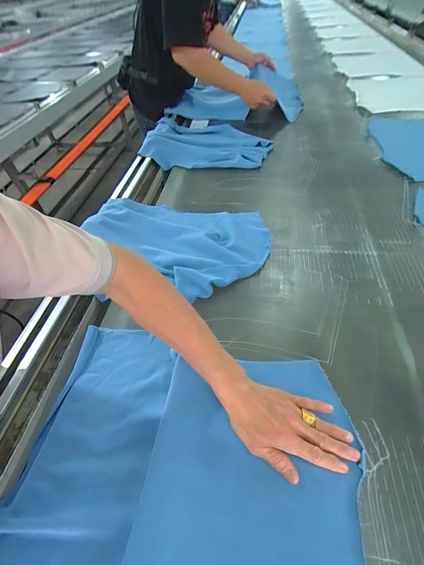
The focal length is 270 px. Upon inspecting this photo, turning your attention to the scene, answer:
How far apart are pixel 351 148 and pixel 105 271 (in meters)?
0.977

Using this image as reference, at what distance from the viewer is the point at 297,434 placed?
346 millimetres

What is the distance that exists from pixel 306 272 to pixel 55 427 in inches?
20.50

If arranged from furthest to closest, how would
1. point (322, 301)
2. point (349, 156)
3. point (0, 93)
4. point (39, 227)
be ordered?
point (0, 93) → point (349, 156) → point (322, 301) → point (39, 227)

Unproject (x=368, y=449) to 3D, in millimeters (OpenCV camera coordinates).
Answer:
(210, 224, 358)

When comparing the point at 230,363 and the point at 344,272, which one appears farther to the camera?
the point at 344,272

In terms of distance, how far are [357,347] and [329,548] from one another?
26.5cm

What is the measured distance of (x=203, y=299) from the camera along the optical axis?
0.526 m

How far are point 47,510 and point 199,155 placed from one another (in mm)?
939

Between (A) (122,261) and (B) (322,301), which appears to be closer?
(A) (122,261)

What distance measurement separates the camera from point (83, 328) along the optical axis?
1.697ft

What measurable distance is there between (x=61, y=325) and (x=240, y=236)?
0.429 meters

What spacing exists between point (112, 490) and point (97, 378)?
0.525 feet

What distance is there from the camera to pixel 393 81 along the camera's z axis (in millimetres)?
1387

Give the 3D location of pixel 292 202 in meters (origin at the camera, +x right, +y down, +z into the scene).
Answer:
(0.219, -0.217, 0.725)

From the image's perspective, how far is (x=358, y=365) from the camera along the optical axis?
1.408 ft

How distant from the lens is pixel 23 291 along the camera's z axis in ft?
0.866

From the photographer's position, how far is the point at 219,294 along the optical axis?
1.763 feet

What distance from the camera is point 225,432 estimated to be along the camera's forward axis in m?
0.370

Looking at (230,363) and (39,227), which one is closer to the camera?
(39,227)

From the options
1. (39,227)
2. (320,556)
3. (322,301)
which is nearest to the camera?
(39,227)

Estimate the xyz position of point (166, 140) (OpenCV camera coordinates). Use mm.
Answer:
(-164, -511, 959)

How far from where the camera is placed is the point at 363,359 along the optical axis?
435 millimetres
